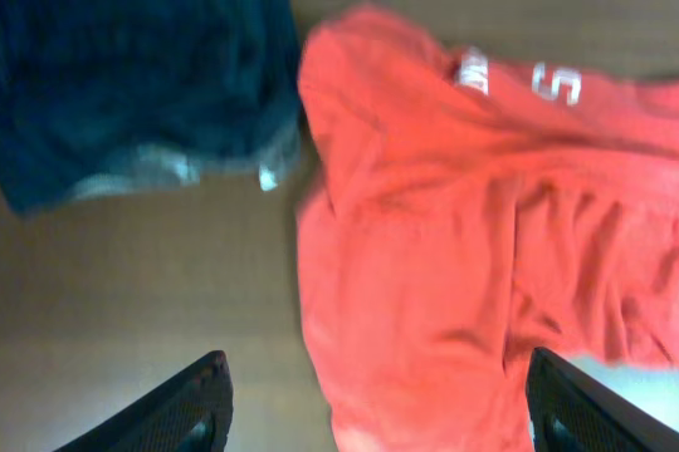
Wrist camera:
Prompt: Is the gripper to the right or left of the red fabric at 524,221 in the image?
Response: Left.

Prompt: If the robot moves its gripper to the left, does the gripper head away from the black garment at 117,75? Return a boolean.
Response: False

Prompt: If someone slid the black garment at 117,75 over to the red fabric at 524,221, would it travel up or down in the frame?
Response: Down.

